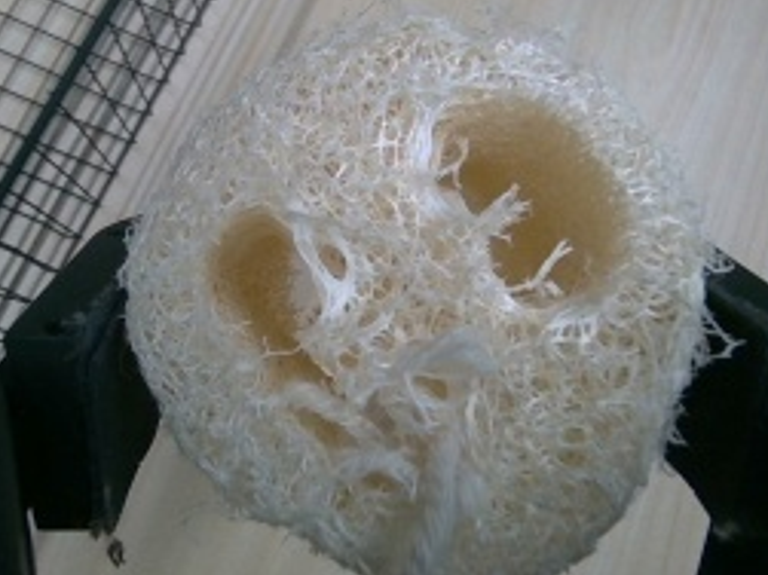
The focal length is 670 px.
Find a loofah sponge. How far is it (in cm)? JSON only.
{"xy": [414, 270], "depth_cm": 6.7}
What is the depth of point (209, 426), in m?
0.07
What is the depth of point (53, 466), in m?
0.07
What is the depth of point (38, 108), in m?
0.24
